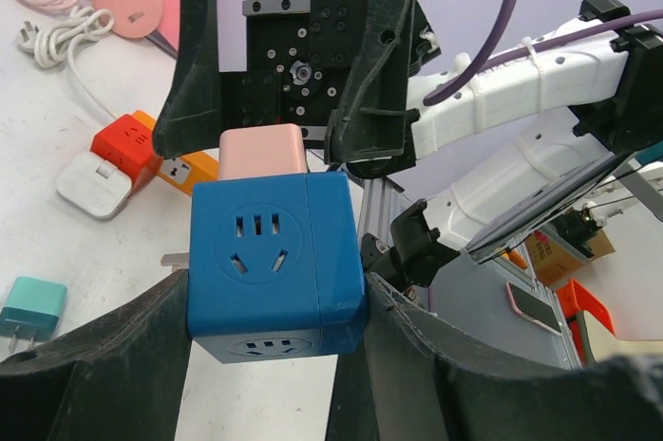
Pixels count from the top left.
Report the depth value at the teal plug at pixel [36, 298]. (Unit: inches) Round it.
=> approx. 13 in
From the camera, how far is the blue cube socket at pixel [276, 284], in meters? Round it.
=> approx. 0.13 m
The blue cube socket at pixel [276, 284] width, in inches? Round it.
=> approx. 2 in
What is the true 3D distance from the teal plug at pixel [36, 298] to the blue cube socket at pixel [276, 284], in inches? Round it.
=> approx. 12 in
